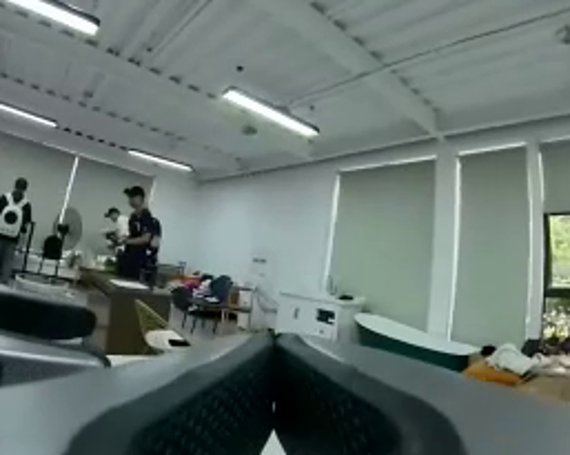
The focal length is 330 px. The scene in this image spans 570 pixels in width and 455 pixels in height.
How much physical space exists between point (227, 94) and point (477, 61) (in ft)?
7.185

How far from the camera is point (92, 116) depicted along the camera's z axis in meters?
4.367

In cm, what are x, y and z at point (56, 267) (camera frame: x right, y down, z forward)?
(-369.8, 74.9, 486.9)

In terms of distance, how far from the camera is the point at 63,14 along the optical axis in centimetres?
179.6

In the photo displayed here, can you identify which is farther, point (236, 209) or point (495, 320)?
point (236, 209)

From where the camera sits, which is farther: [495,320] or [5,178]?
[5,178]

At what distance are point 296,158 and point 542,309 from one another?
144.18 inches

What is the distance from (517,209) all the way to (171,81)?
12.624ft

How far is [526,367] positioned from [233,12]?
3129 mm

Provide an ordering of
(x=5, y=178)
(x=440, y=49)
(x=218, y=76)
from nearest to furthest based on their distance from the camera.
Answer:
(x=440, y=49) → (x=218, y=76) → (x=5, y=178)

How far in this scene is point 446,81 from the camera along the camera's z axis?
267.4 cm

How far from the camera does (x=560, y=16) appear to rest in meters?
1.427

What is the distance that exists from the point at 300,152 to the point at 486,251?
8.433 ft

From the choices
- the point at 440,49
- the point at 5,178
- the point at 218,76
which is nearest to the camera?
the point at 440,49

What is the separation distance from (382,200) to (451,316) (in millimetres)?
1579

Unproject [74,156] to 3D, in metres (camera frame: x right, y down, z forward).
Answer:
(-3.396, -1.054, 4.752)

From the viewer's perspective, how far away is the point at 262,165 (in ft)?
17.001

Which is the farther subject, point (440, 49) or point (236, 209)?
point (236, 209)

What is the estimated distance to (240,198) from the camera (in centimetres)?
545.9

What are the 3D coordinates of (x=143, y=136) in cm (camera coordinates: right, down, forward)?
(-216.5, -133.9, 469.5)

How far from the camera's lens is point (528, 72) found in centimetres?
227.7

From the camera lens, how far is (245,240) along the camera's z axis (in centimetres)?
524.8

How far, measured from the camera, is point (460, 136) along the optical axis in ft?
11.149
